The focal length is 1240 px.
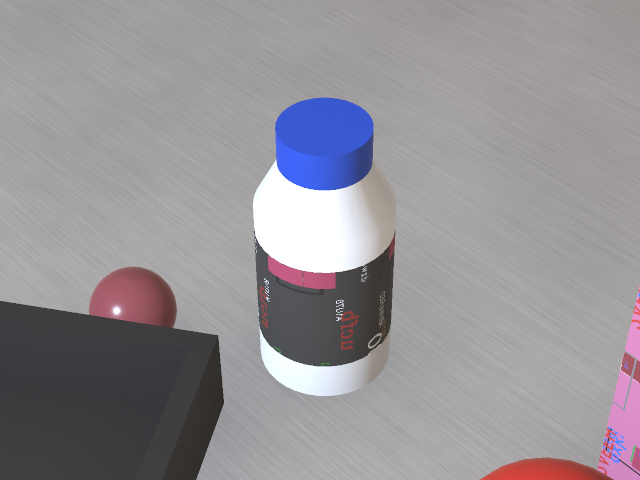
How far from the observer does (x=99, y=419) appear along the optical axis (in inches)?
16.29

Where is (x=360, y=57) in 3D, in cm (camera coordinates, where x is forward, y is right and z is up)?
(58.1, 1.9, 8.5)

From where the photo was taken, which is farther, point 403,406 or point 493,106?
point 493,106

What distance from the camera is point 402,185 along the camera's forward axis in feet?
1.673

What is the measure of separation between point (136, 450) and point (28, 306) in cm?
6.0

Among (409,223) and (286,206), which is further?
(409,223)

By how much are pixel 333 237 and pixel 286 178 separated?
23 millimetres

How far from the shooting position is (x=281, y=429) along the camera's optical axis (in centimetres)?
41.4

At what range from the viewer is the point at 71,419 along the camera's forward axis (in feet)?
1.358

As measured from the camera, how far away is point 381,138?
1.751 feet

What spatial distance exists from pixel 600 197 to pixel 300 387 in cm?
15.9

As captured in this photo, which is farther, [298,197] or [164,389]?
[164,389]

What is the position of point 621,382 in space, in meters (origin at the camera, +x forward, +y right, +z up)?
(0.344, 0.084, -0.040)

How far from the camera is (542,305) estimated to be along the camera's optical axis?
0.457 metres

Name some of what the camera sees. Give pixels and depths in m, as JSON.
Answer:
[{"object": "bottle", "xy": [324, 251], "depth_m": 0.380}]

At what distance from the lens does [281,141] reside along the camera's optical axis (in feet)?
1.219

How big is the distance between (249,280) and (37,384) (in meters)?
0.089

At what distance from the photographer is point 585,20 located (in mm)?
604
